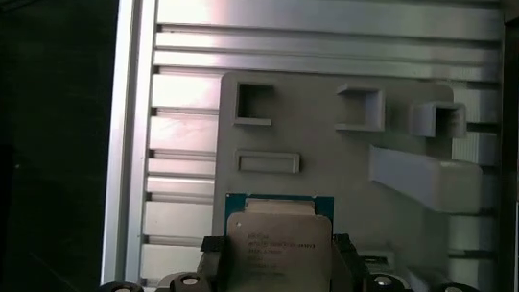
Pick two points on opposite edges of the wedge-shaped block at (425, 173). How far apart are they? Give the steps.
Real span ≈ 2.9 cm
Edge pixels: (420, 204), (428, 157)
Span in pixels = √((428 - 420)² + (204 - 157)²) = 48 px
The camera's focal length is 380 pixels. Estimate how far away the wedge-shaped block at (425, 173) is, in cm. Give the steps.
Depth = focal length × real span / span in pixels = 380 × 2.9 / 48 = 23.0 cm
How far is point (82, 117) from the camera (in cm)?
120.8
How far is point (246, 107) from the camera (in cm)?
35.4
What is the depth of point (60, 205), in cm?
119.0
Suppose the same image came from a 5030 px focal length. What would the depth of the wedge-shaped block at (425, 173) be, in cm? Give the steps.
Depth = focal length × real span / span in pixels = 5030 × 2.9 / 48 = 303.9 cm
